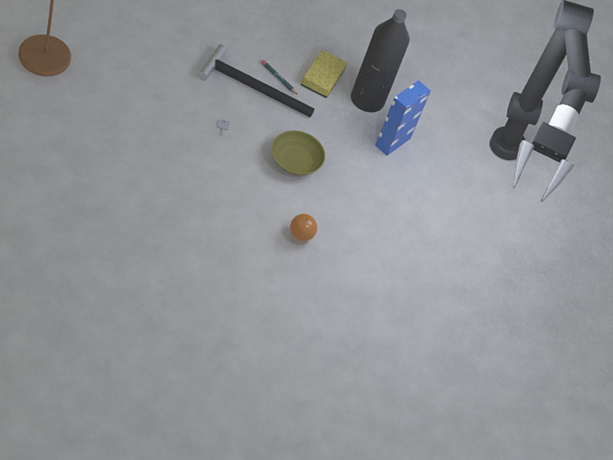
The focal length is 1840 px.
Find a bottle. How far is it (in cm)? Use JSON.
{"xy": [381, 64], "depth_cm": 438.4}
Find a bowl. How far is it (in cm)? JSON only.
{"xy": [298, 152], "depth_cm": 439.3}
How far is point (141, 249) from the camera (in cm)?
413.2
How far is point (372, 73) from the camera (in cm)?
441.9
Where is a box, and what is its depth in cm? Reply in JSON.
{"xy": [402, 117], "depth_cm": 433.8}
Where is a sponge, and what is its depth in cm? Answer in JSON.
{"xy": [323, 73], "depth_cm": 452.2}
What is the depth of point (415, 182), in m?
4.43
